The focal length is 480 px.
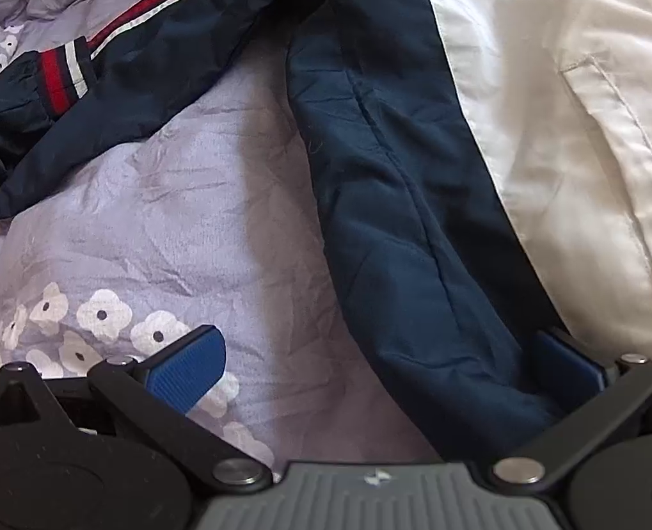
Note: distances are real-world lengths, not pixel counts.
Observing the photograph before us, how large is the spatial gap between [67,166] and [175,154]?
0.253 feet

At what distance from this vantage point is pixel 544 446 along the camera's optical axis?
0.06 m

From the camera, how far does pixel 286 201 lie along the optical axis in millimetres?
209

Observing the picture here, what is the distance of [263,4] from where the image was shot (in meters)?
0.23

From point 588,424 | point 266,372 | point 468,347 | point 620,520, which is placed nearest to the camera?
point 620,520

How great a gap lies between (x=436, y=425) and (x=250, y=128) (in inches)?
6.67

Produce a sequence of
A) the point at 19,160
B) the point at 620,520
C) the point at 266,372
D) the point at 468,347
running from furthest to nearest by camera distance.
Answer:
the point at 19,160
the point at 266,372
the point at 468,347
the point at 620,520

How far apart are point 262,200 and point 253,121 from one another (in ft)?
0.17

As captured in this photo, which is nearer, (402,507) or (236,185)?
(402,507)

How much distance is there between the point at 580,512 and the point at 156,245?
7.38 inches

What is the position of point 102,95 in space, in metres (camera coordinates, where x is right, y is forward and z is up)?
(-0.152, 0.280, 0.107)

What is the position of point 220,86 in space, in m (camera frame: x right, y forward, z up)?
(-0.061, 0.251, 0.098)

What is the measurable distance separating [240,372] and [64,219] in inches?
4.85

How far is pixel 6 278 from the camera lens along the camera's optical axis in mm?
212

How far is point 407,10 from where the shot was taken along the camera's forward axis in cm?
19.8

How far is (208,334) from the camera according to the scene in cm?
12.8

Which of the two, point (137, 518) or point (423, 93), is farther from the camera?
point (423, 93)

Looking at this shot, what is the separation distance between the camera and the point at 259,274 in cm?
19.3

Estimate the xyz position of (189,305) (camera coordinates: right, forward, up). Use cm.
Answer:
(-5.4, 18.3, -1.6)

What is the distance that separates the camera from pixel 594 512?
0.157ft

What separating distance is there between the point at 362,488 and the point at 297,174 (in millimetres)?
172

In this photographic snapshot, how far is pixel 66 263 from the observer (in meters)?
0.20

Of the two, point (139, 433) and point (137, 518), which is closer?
point (137, 518)
